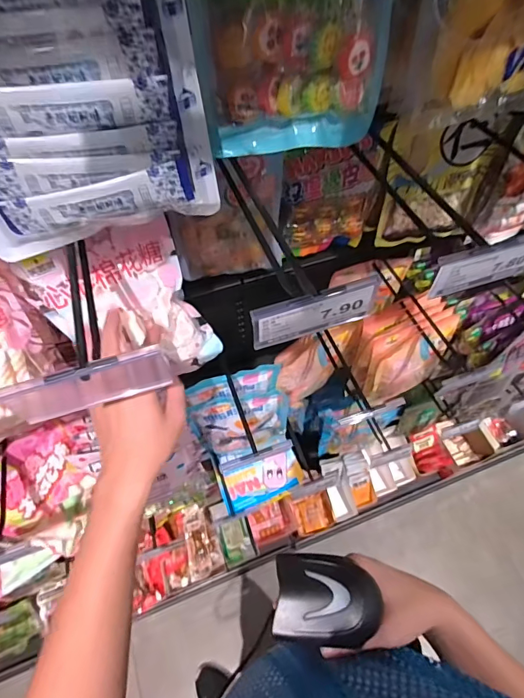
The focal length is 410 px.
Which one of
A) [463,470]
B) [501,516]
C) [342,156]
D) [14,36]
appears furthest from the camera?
[501,516]

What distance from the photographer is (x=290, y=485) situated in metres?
0.853

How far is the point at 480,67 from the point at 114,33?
289 millimetres

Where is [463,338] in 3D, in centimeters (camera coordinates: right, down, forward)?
(38.0, -2.1, 75.9)

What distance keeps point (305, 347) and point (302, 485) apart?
1.015ft

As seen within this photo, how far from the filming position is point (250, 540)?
3.903 ft

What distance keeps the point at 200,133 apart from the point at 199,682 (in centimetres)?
137.2

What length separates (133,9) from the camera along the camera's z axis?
0.228 m

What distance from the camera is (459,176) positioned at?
1.983 ft

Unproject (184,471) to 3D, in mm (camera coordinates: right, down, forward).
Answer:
(-120, 191, 653)

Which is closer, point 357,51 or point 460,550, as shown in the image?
point 357,51

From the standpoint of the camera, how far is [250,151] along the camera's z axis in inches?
14.45

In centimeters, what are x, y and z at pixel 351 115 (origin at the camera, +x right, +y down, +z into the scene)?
(8.0, -20.9, 35.6)

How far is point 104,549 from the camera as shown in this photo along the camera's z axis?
14.37 inches

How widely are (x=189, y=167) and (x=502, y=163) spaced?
0.512 m

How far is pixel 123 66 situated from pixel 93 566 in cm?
37.8

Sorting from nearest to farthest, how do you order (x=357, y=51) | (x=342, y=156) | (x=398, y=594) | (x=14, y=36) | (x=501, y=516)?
(x=14, y=36) < (x=357, y=51) < (x=398, y=594) < (x=342, y=156) < (x=501, y=516)

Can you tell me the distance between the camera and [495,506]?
1.370 m

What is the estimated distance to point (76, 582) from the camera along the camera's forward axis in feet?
1.177

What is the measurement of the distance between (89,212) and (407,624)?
45.2 cm

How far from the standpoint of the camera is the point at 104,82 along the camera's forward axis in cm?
25.0

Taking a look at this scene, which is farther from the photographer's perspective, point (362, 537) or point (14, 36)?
point (362, 537)

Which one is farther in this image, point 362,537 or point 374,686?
point 362,537
